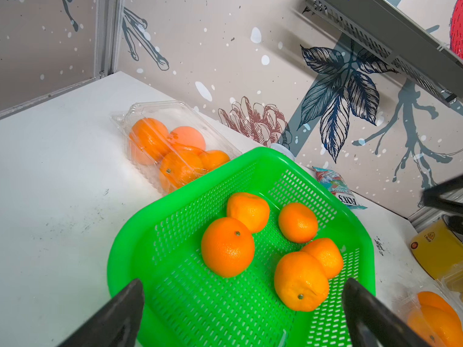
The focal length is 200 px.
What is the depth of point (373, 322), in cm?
7.4
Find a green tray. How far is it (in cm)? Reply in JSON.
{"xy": [209, 315], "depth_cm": 25.5}
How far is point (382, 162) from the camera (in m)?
0.72
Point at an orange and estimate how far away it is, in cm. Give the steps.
Location: (227, 247)
Edge pixels: (207, 227), (247, 267)
Size in the image = √((247 − 207)² + (267 − 227)²) = 57 px
Physical size ≈ 7.2 cm
Depth = focal length × physical size ÷ size in the image = 200 × 7.2 ÷ 57 = 25.3 cm
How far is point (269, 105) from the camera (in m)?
0.64
